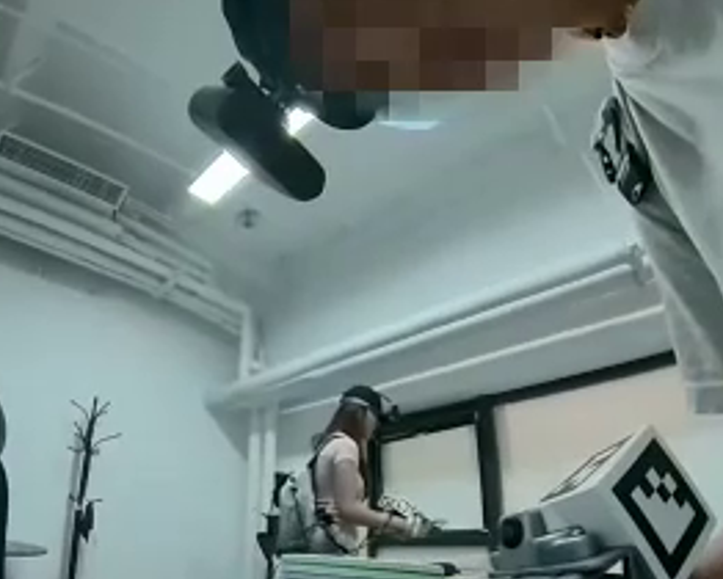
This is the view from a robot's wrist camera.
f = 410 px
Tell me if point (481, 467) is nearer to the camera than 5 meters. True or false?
true
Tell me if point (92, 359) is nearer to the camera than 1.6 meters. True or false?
false
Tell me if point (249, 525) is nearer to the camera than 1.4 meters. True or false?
false
